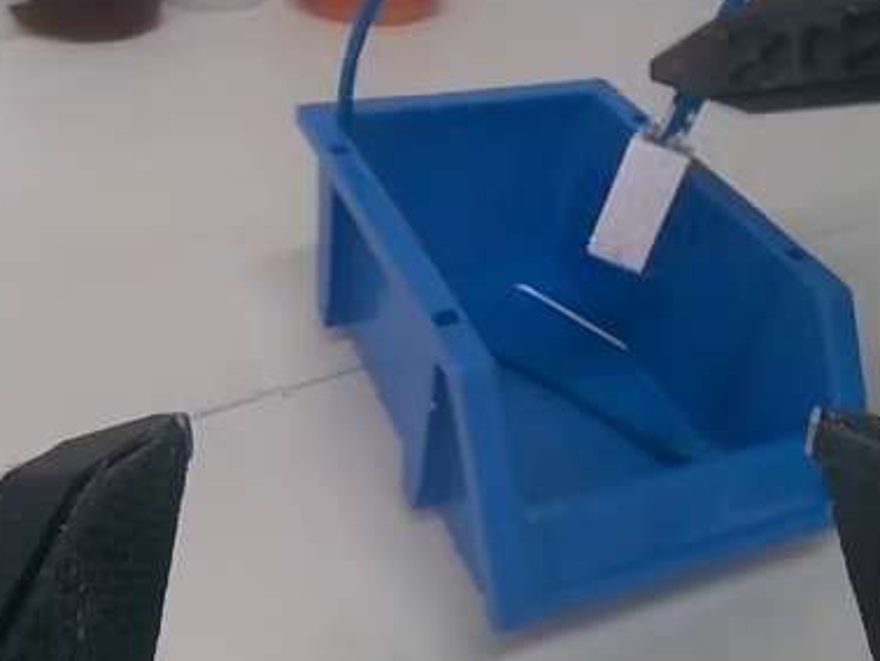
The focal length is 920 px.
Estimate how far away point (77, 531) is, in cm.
7.3
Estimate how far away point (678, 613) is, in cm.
26.0
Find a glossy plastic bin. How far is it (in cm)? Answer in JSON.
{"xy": [485, 431], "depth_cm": 21.8}
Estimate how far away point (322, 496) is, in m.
0.28
